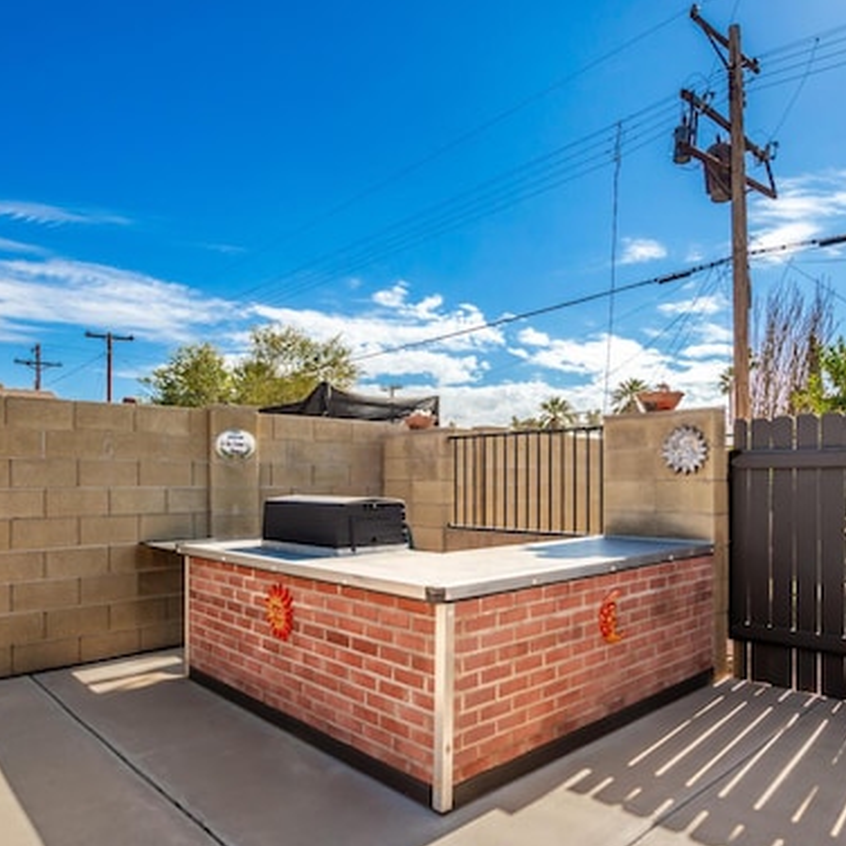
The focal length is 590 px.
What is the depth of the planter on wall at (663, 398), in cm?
415.2
